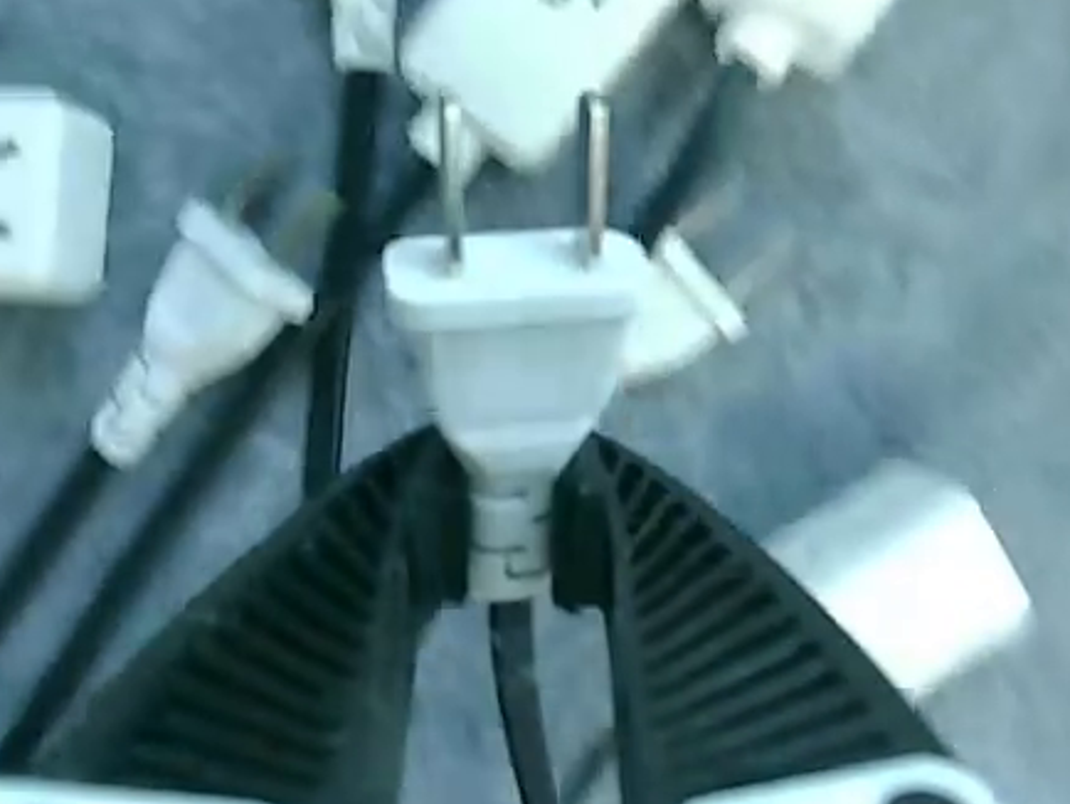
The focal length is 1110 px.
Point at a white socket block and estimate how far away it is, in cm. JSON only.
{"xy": [901, 561], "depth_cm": 15.6}
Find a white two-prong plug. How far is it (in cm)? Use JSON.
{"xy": [223, 297], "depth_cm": 17.3}
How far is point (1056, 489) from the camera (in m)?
0.186
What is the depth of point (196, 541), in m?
0.177
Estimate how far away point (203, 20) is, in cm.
18.6
